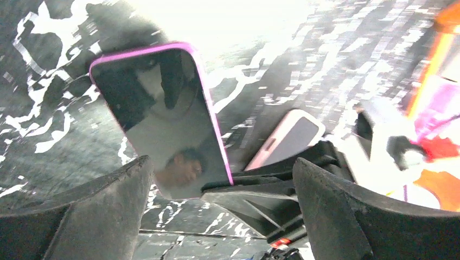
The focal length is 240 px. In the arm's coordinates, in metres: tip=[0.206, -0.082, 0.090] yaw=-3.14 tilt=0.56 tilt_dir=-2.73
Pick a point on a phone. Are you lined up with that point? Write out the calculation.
Phone: at (146, 78)
Going straight down, the gripper lands at: (198, 130)
Gap right in the image ≈ -0.027 m
Gap up in the image ≈ 0.042 m
Image right, in the arm's axes = (cos(yaw), sin(yaw)) = (cos(-3.14), sin(-3.14)) = (-1.000, -0.002)
Image up, in the arm's axes = (-sin(yaw), cos(yaw)) = (0.002, -1.000)
Move = gap right × image right + gap up × image up = -0.027 × (-1.000, -0.002) + 0.042 × (0.002, -1.000) = (0.027, -0.042) m
Target = tip + move = (0.206, -0.082) + (0.027, -0.042) = (0.233, -0.124) m
Distance to move = √(0.027² + (-0.042)²) = 0.050 m
Lined up (within 0.02 m)? 0.050 ≥ 0.02, so no
